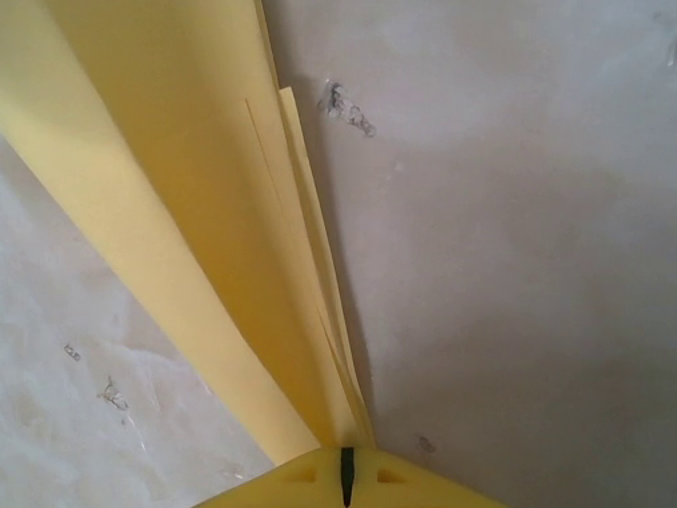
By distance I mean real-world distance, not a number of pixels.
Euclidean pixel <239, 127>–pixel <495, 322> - 6 cm
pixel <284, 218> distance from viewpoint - 9 cm
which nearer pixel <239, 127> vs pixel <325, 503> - Pixel <325, 503>
